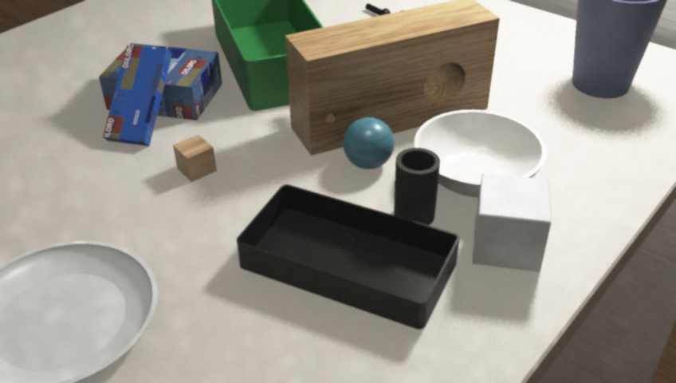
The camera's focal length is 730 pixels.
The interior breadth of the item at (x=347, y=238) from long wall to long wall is 7.2 centimeters.
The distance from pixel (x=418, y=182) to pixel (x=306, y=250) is 9.8 centimeters.
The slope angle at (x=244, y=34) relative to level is 0 degrees.
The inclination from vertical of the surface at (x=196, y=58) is 90 degrees.
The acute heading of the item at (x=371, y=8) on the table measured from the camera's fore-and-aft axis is 40 degrees.
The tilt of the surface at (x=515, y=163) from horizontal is 37 degrees.
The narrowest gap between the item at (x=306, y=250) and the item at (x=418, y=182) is 1.8 centimeters.
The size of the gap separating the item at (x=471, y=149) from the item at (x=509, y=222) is 0.5 centimeters.
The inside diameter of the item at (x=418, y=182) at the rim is 2.6 centimeters.
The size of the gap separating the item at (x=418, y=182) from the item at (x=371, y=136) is 3.8 centimeters.
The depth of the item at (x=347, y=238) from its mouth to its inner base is 2.4 centimeters.
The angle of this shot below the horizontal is 39 degrees.
